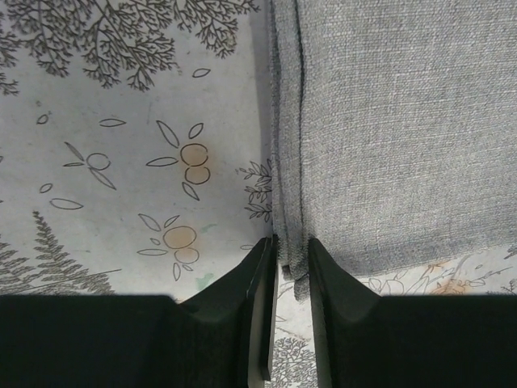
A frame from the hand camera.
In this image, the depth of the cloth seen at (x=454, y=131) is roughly 0.14m.
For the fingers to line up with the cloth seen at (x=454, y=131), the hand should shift 0.07m right.
